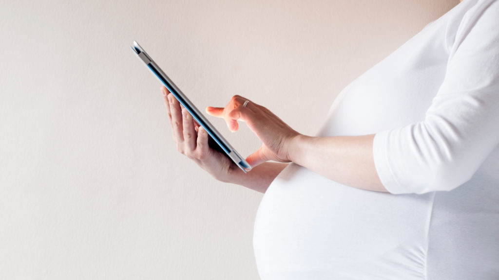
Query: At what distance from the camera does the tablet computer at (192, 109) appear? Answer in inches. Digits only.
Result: 27.8
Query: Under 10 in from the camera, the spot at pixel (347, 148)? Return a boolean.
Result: False
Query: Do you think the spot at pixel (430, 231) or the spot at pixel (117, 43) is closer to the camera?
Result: spot at pixel (430, 231)
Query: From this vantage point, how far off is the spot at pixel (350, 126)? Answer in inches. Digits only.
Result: 29.2
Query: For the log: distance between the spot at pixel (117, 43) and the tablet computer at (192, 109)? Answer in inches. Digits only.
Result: 13.8
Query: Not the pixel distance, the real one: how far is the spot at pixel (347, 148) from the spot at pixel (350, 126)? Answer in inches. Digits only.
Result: 3.6
